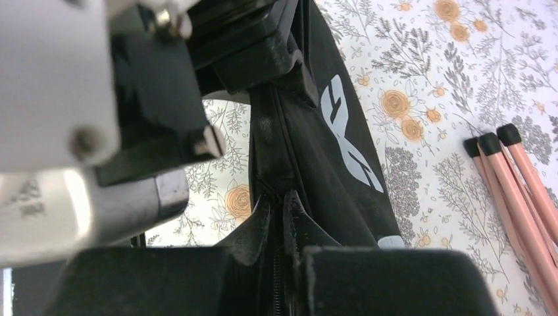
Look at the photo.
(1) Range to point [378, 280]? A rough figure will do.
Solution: 3 centimetres
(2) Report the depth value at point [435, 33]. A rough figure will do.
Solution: 41 centimetres
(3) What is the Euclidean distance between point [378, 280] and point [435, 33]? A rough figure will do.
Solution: 48 centimetres
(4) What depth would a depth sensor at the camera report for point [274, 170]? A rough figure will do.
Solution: 14 centimetres
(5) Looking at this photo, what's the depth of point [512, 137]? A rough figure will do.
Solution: 33 centimetres
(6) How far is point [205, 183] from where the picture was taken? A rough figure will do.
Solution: 34 centimetres
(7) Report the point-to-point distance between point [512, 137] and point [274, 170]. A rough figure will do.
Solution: 33 centimetres
